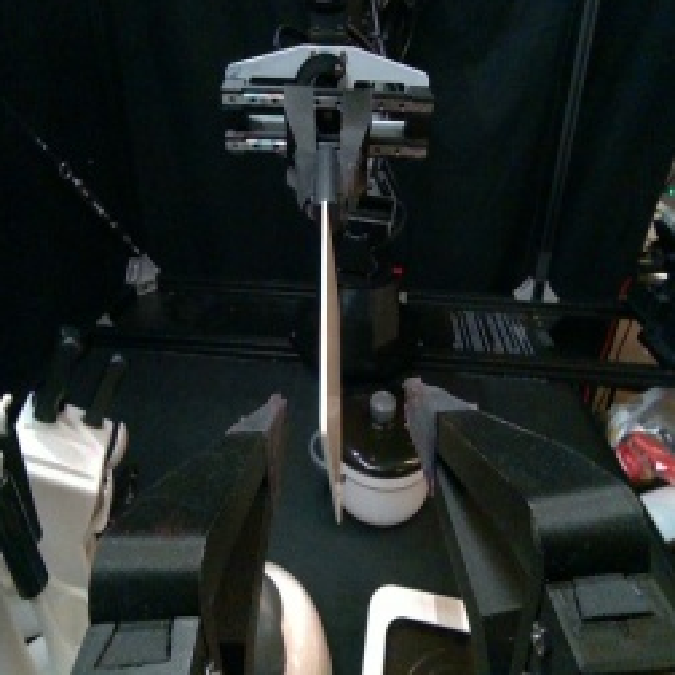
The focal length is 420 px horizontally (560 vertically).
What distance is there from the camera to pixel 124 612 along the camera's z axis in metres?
0.068

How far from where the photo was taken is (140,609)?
0.224 ft

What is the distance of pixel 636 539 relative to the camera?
0.234 feet

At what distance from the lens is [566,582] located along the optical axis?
0.233 ft

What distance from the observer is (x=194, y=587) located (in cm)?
6.8

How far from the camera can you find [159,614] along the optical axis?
68mm

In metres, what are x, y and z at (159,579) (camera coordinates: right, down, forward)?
(-0.029, 0.030, 0.068)

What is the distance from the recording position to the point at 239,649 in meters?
0.097

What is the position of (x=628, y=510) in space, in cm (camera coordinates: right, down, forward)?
(5.1, 2.3, 7.2)

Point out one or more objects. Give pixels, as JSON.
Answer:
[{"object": "blade", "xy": [328, 290]}]

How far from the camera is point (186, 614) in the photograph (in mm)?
68
